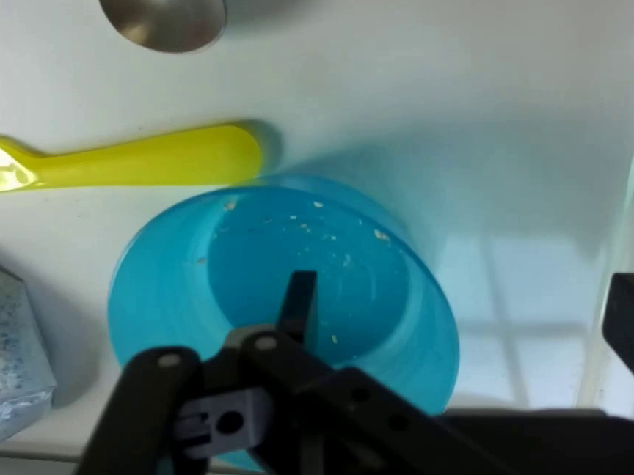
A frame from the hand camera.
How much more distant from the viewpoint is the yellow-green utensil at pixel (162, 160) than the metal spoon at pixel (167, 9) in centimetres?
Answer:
3.3cm.
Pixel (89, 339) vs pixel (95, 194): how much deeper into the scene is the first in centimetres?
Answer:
3.6cm.
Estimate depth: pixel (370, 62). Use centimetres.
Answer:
18.3cm.
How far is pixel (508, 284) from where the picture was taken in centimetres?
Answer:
21.0cm.
